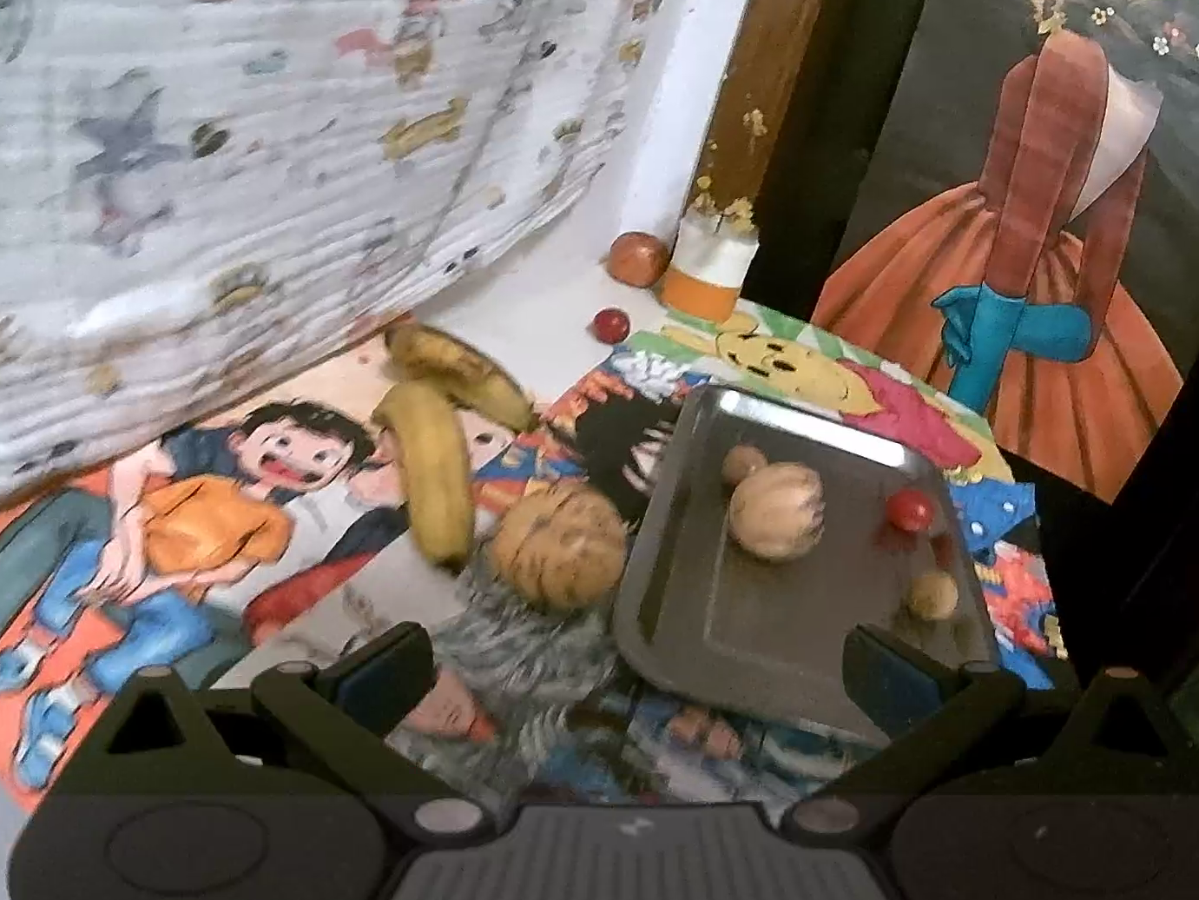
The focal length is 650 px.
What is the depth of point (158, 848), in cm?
4.1
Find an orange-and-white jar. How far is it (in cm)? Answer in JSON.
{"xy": [713, 267], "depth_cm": 62.5}
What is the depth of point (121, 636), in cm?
18.2
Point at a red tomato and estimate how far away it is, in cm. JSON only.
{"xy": [908, 512], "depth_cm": 39.9}
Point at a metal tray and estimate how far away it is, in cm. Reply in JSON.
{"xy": [718, 636], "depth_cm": 29.0}
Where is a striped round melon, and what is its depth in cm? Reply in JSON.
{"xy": [776, 512], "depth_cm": 32.7}
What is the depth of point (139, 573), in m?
0.21
